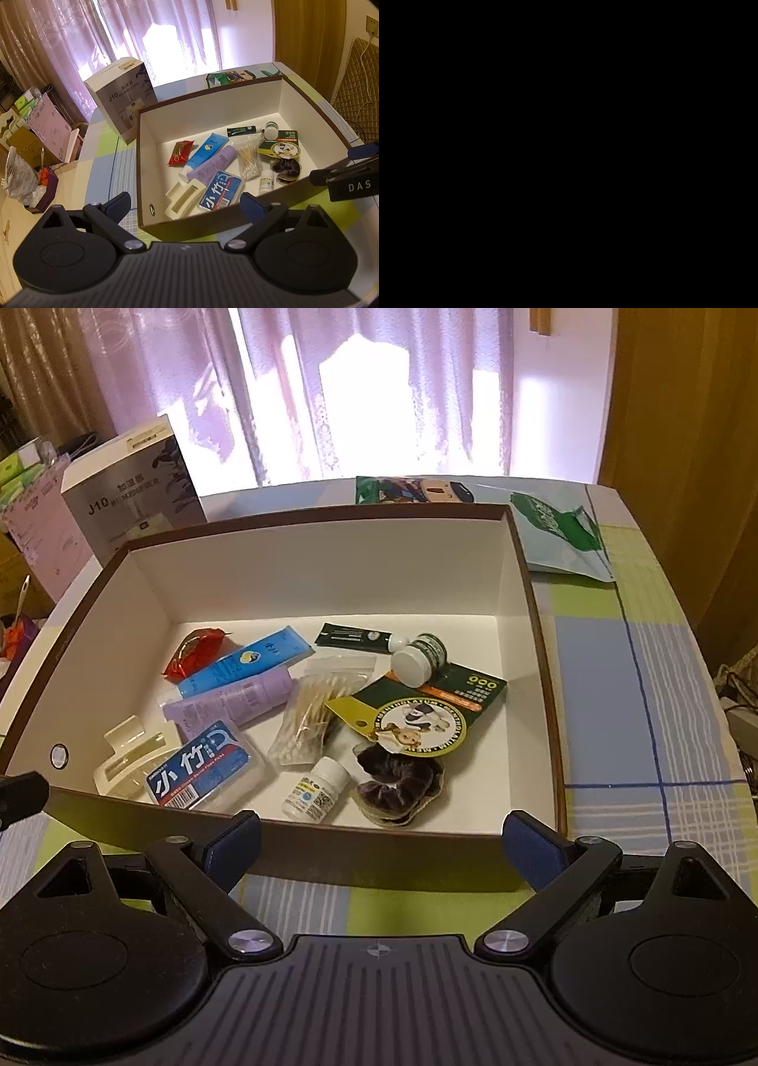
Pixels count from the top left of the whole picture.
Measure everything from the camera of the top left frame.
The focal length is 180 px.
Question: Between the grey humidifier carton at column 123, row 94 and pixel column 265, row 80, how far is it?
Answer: 12.7 in

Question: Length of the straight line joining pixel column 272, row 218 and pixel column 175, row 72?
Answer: 59.8 in

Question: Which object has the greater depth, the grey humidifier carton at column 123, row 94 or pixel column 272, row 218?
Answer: the grey humidifier carton at column 123, row 94

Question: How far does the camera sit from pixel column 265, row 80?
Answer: 13.5 in

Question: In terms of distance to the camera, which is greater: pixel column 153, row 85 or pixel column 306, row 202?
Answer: pixel column 153, row 85

